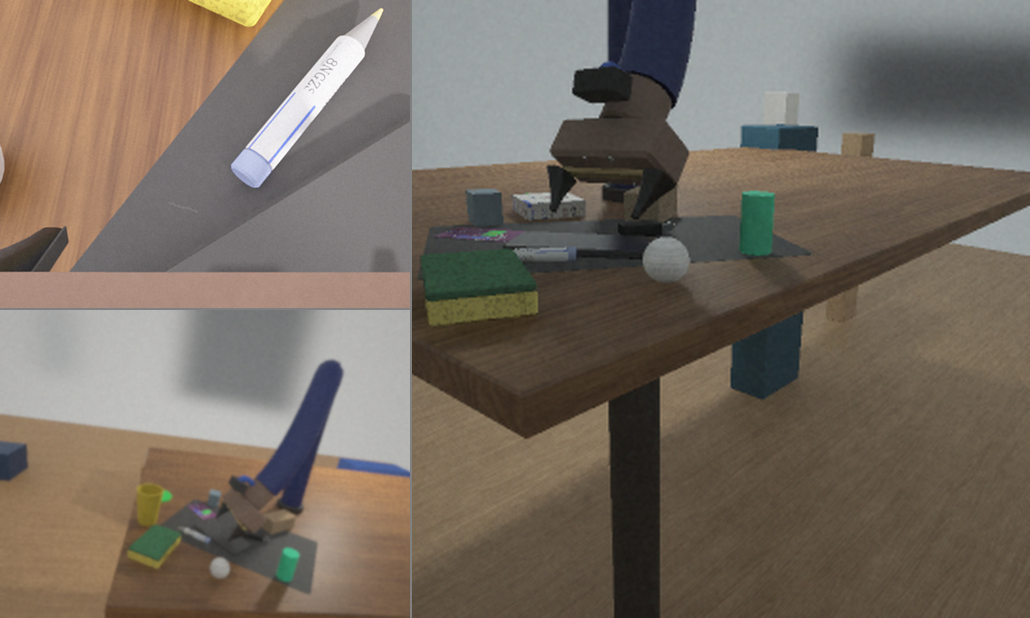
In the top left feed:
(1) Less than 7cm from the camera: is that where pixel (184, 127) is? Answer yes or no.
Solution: no
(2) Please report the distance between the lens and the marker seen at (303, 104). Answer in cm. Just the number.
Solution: 14.5
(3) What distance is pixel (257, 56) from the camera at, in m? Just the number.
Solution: 0.169
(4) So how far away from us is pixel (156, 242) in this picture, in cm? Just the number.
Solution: 14.7
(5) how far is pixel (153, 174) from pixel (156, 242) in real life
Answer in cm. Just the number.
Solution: 2.7
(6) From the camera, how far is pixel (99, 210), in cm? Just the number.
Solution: 15.4
